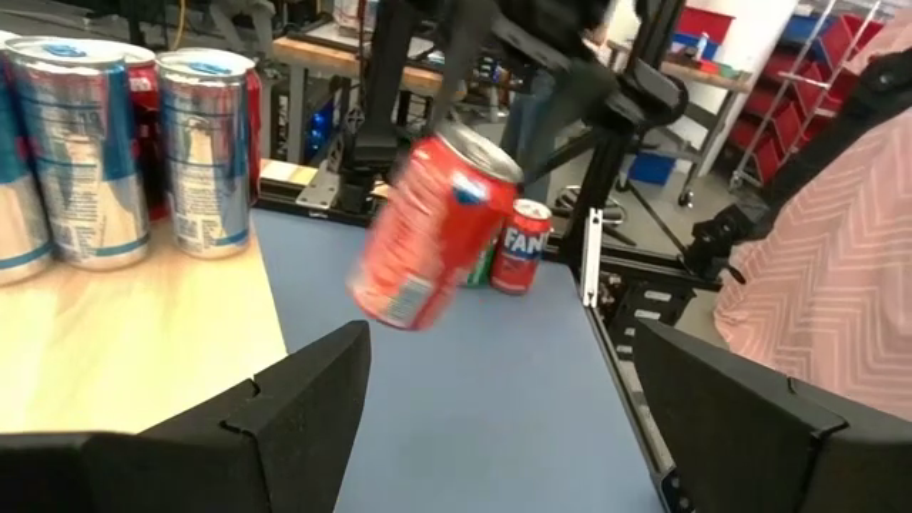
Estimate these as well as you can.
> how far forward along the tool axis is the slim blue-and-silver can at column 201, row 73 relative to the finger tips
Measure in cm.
Along the gripper's pointing direction, the slim blue-and-silver can at column 201, row 73 lies ahead of the fingertips by 19.4 cm.
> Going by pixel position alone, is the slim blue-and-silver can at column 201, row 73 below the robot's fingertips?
No.
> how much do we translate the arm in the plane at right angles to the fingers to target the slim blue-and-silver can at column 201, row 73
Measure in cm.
To center the slim blue-and-silver can at column 201, row 73 on the tool axis, the gripper moves 16.4 cm to the left and 6.8 cm up.
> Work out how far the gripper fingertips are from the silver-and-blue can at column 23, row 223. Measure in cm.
From the fingertips, the distance to the silver-and-blue can at column 23, row 223 comes to 30.4 cm.
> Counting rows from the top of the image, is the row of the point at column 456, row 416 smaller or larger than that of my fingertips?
The row number is larger for the point at column 456, row 416.
